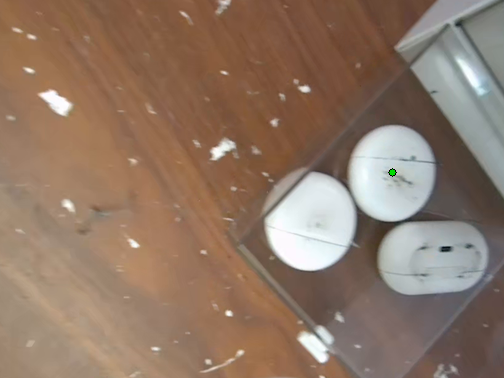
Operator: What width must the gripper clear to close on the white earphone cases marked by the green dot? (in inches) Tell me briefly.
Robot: Somewhere near 2.2 inches.
